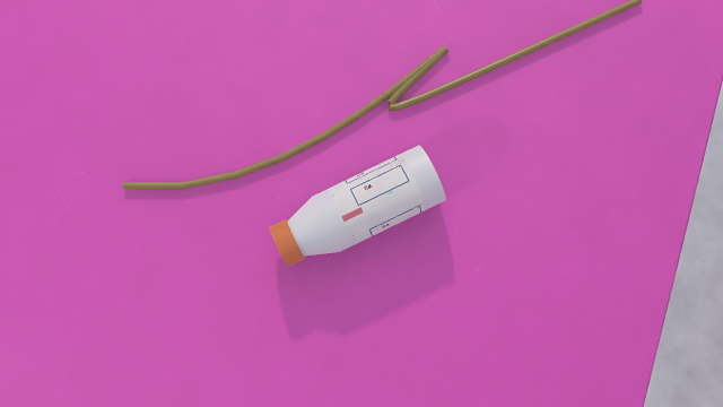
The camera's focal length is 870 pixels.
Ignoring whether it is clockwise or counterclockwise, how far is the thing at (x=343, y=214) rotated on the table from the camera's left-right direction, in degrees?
26
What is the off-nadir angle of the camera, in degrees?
6
